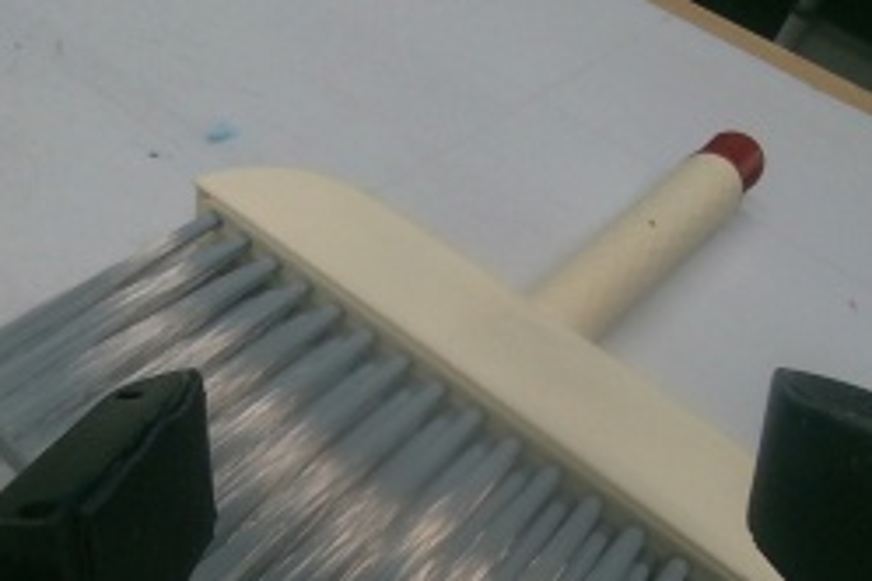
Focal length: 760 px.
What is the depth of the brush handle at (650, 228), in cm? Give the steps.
Real span ≈ 2.2 cm
Endpoints: (631, 207), (680, 261)
Span in the image = √((680 - 631)² + (261 - 207)²) = 73 px
Distance = focal length × real span / span in the image = 760 × 2.2 / 73 = 22.9 cm
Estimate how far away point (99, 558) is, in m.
0.07
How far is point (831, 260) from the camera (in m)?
0.27
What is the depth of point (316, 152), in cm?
23.2
